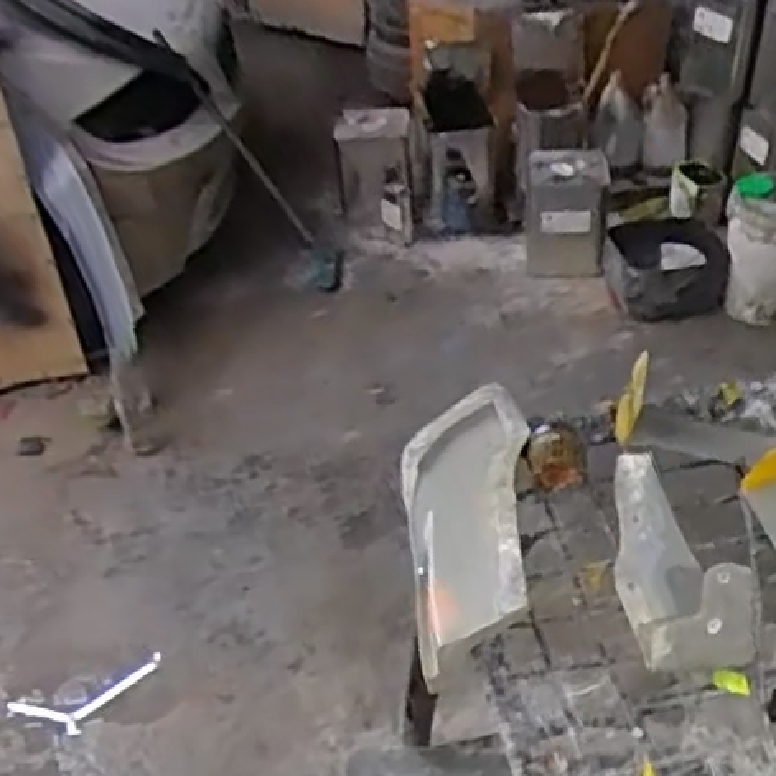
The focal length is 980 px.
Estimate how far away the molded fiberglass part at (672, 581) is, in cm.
100.6
